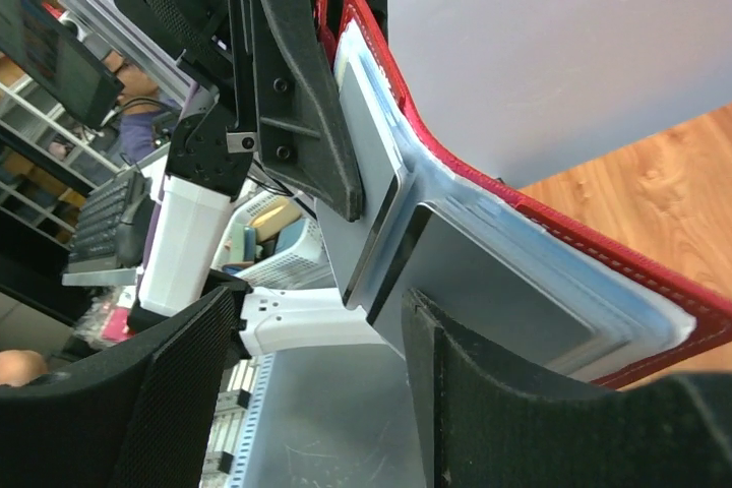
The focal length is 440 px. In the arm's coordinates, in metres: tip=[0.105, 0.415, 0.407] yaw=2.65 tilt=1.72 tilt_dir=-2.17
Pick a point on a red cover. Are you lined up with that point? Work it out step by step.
Red cover: pixel (723, 315)
Going straight down, the gripper lands: below the image
Gap right in the image ≈ 0.095 m
Gap up in the image ≈ -0.040 m, after correcting for the viewing angle (in raw pixels, the point is above the landing spot)
Image right, in the arm's axes = (cos(yaw), sin(yaw)) = (cos(2.65), sin(2.65)) = (-0.882, 0.472)
Image up, in the arm's axes = (-sin(yaw), cos(yaw)) = (-0.472, -0.882)
Move = gap right * image right + gap up * image up = 0.095 * (-0.882, 0.472) + (-0.040) * (-0.472, -0.882) = (-0.065, 0.080) m
Goal = tip + move = (0.105, 0.415) + (-0.065, 0.080) = (0.040, 0.495) m
Length of the move = sqrt((-0.065)^2 + 0.080^2) = 0.103 m
Lined up (within 0.02 m)? 0.103 >= 0.02, so no
